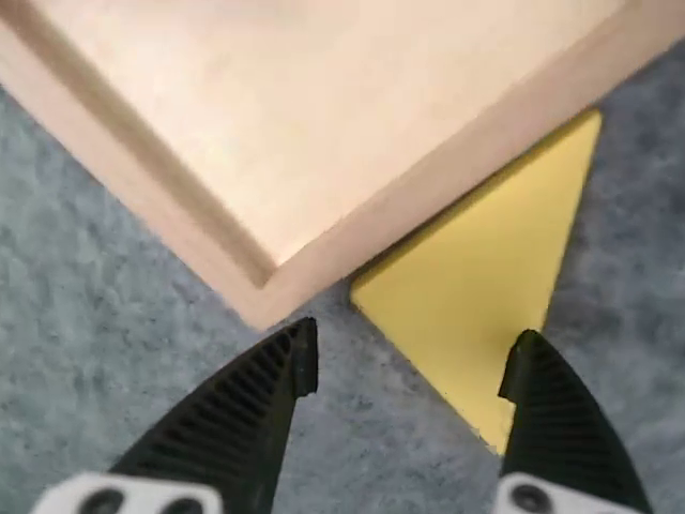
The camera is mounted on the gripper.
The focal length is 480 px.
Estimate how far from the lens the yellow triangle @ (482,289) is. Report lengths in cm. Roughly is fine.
Around 12 cm

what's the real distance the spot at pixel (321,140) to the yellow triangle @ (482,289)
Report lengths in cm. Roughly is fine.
Around 5 cm

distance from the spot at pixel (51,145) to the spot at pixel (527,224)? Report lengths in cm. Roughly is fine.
Around 11 cm

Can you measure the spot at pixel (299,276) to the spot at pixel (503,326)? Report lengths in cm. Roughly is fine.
Around 5 cm

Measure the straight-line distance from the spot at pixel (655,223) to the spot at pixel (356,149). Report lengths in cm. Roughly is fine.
Around 8 cm

